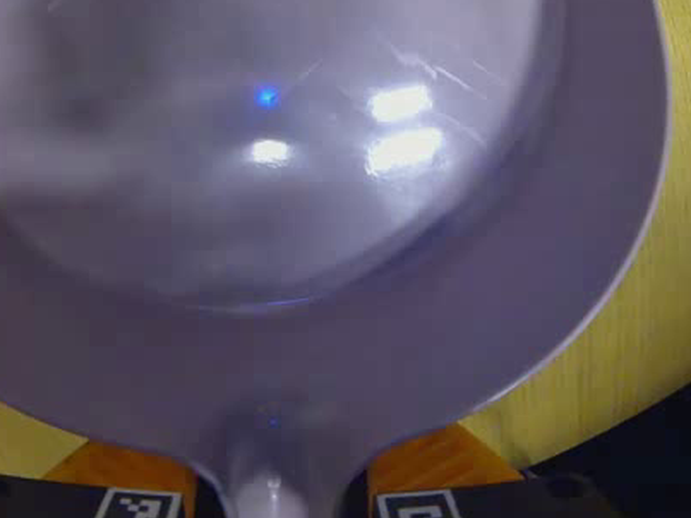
what is distance of pixel column 28, row 16 to the camera -> 0.116 m.
I want to know how far pixel column 102, row 102 is from the camera. -> 0.131 m.
What is the Euclidean distance between pixel column 143, row 127 and pixel column 163, row 62? -> 0.021 m.
How far off is pixel column 143, row 127 from whoever took this picture? -> 0.136 m.
